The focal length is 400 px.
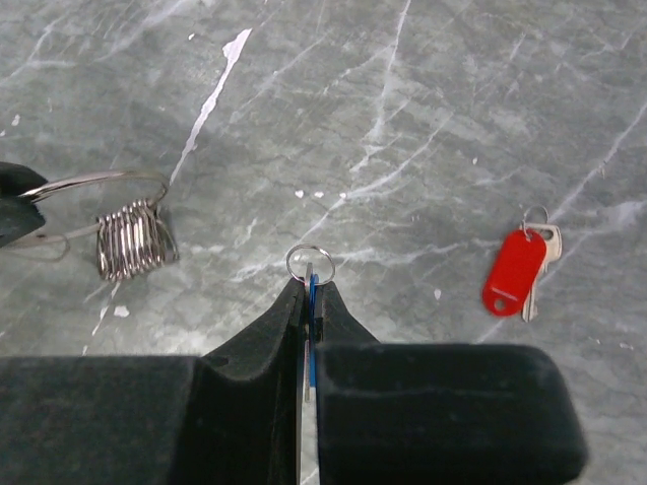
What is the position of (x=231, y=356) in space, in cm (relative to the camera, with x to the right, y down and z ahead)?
(-1.8, 2.2, 7.7)

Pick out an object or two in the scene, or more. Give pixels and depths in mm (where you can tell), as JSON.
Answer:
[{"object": "keyring", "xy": [129, 239]}, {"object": "red key", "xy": [515, 272], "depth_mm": 210}, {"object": "blue key", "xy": [313, 302], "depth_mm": 117}]

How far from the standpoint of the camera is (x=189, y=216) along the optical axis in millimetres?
226

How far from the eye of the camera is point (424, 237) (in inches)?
8.54

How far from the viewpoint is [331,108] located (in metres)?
0.22

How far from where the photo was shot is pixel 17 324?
0.763 feet

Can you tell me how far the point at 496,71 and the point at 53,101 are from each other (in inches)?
9.99

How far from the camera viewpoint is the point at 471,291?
0.704 feet

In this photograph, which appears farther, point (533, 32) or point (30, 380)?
point (533, 32)

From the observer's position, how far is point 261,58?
225 mm

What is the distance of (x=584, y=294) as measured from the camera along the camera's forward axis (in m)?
0.21

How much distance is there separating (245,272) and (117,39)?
0.15 metres

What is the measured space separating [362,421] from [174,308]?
21.5 centimetres

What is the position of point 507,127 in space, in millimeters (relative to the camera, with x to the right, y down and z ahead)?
(100, -63, 215)

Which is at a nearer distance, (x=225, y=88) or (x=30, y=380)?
(x=30, y=380)

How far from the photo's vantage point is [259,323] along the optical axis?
0.328 ft

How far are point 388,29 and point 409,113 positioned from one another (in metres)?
0.05
